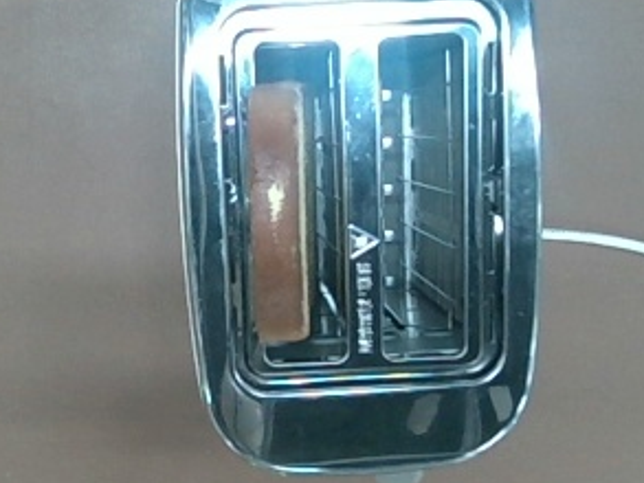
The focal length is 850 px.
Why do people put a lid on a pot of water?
So it boils faster
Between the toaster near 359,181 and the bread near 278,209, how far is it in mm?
54mm
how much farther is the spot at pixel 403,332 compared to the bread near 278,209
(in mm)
93mm
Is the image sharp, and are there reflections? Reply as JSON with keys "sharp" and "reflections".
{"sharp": false, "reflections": true}
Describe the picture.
A shiny metal toaster is seen from above on a brownish surface, with a slice of bread in one of its two slots.
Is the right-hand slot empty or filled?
The right-hand slot is empty.
